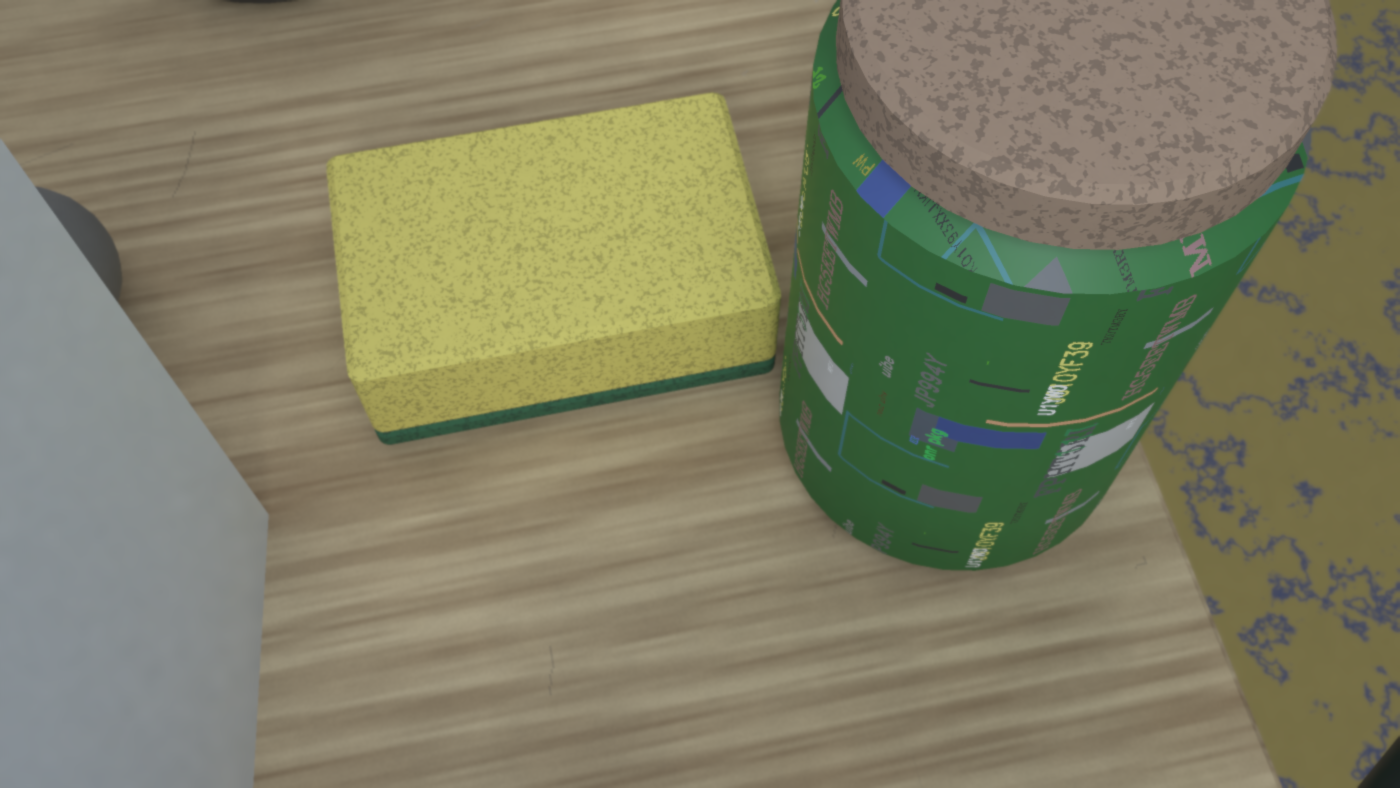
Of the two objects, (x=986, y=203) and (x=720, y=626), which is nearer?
(x=986, y=203)

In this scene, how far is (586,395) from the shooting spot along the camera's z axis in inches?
12.83

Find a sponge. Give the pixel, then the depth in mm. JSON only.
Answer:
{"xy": [550, 267], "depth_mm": 309}

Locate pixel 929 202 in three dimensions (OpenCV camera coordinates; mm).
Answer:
(35, -29, 206)

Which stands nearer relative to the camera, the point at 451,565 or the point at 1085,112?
the point at 1085,112

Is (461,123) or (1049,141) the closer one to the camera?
(1049,141)

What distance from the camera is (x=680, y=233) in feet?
1.03

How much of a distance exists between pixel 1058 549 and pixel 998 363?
10.4 cm

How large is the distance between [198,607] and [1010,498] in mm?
161

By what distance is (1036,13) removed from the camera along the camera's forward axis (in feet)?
0.67

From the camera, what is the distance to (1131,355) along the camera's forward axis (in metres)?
0.22

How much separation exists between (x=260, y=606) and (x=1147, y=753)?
198 mm

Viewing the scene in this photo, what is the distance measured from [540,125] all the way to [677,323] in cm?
6.5

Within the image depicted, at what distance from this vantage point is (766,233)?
1.166 ft

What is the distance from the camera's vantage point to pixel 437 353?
29.8 centimetres

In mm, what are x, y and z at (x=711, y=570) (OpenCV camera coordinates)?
(3, 41, 311)

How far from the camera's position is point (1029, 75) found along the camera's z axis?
7.77 inches

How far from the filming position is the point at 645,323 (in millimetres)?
303
